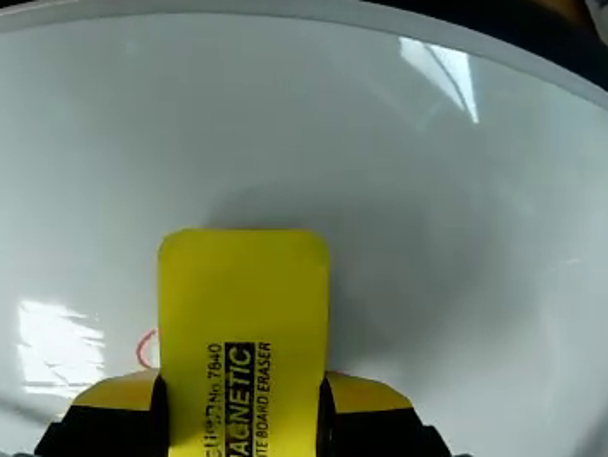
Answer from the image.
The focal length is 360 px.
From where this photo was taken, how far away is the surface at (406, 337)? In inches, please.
5.7 in.
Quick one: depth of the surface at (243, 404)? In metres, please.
0.087 m.
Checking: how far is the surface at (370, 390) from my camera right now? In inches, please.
3.5 in.
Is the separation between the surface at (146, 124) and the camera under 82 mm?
No.
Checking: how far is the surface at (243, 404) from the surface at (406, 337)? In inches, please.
3.2 in.
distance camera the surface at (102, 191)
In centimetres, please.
12.1 cm.
